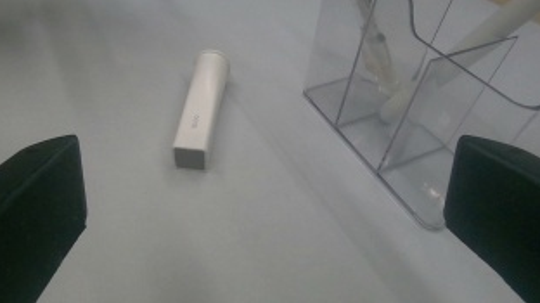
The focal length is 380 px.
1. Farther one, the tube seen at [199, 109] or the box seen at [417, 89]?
the tube
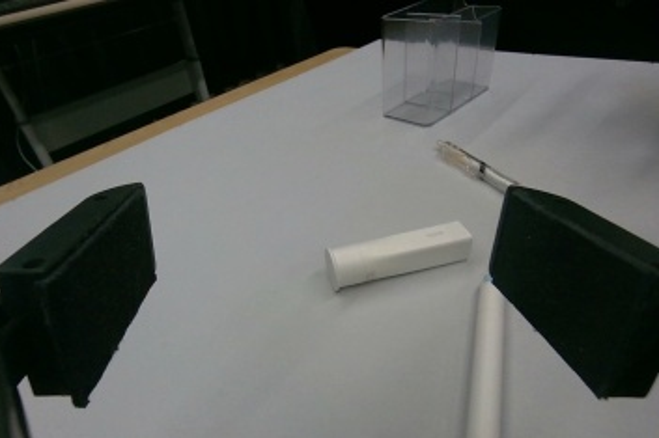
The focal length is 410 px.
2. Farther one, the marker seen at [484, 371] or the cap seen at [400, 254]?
the cap
